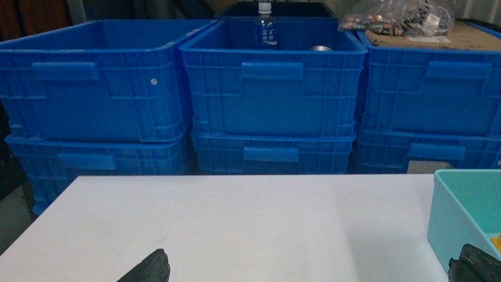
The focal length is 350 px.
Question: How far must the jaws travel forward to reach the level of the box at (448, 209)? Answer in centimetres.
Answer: 24.8

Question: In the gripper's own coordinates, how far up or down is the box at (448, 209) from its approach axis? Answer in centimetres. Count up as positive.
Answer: -16.7

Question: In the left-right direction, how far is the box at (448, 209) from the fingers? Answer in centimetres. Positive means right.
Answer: +18.2

